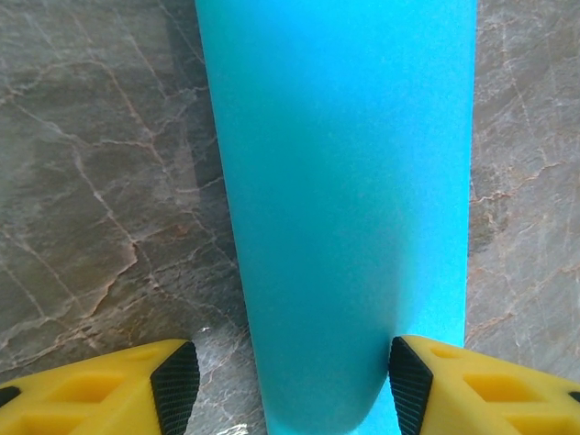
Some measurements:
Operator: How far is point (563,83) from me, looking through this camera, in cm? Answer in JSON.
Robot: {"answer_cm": 13.0}
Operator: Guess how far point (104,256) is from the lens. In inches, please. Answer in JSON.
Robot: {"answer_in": 3.1}
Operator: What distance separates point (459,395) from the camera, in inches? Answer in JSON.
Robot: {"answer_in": 2.4}
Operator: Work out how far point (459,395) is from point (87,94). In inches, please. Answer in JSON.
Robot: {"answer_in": 3.5}
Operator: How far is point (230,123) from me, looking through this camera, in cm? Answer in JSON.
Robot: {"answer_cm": 7.8}
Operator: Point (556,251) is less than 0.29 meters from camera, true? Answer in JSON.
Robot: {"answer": true}
